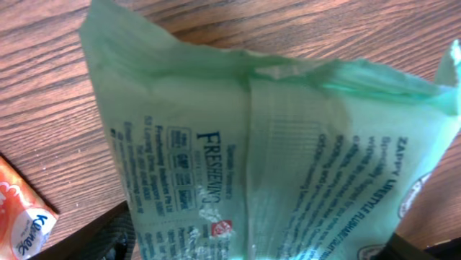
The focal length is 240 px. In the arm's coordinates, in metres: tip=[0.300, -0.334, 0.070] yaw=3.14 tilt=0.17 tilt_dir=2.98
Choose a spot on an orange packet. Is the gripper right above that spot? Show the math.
Orange packet: pixel (27, 217)
Going straight down, the gripper lands at: (211, 128)
Error right in the image ~ -0.125 m
Error up in the image ~ -0.049 m
Image right, in the arm's axes = (cos(yaw), sin(yaw)) = (cos(3.14), sin(3.14)) = (-1.000, 0.002)
Image up, in the arm's axes = (-sin(yaw), cos(yaw)) = (-0.002, -1.000)
Move = error right * image right + error up * image up = -0.125 * (-1.000, 0.002) + (-0.049) * (-0.002, -1.000) = (0.125, 0.049) m
New position = tip + move = (0.300, -0.334) + (0.125, 0.049) = (0.425, -0.285) m
Distance to move = sqrt(0.125**2 + 0.049**2) = 0.134 m
Lined up (within 0.02 m)? 0.134 >= 0.02, so no
